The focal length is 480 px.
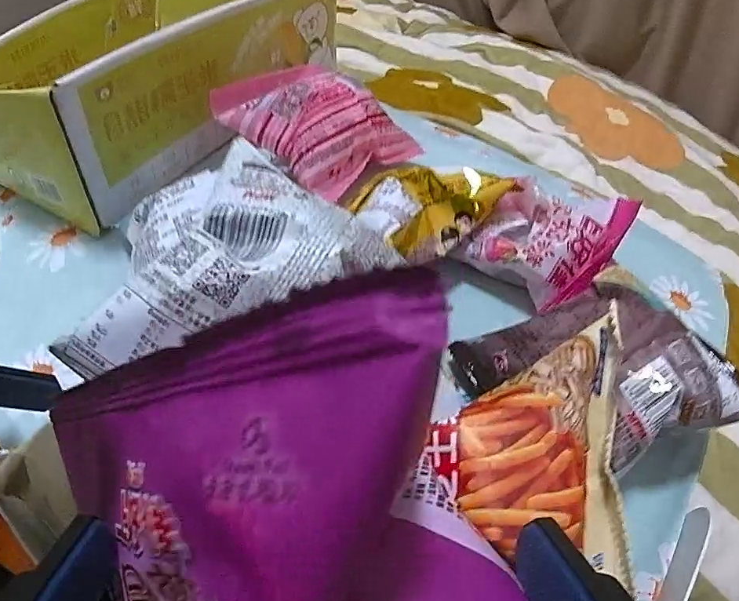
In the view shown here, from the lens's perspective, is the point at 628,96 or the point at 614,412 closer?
the point at 614,412

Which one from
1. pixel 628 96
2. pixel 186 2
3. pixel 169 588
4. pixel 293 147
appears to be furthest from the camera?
pixel 628 96

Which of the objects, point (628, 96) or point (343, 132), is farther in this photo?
point (628, 96)

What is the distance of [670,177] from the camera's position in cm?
70.9

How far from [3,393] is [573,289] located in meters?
0.280

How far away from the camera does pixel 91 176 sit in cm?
27.1

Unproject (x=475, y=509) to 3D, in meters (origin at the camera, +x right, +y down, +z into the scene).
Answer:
(0.032, 0.058, 0.126)

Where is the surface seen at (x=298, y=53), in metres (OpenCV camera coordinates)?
(-0.055, -0.221, 0.383)

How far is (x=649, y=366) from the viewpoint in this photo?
0.165 metres

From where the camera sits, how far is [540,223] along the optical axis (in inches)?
9.80

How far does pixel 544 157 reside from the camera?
69.0 cm

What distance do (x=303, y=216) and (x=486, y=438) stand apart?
0.097 meters

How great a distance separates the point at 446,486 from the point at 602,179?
703 millimetres

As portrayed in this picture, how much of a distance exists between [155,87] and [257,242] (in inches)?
7.98

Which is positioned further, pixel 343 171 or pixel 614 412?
pixel 343 171

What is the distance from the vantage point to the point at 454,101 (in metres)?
0.758

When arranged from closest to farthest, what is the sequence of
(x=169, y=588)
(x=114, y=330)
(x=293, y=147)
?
(x=169, y=588)
(x=114, y=330)
(x=293, y=147)

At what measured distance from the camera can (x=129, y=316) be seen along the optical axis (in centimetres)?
14.9

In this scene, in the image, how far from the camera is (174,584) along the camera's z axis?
8.4cm

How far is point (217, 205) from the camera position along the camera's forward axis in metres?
0.165

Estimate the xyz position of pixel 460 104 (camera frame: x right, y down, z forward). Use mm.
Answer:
(158, -331, 752)

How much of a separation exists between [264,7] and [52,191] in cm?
21.4

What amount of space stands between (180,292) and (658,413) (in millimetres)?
179
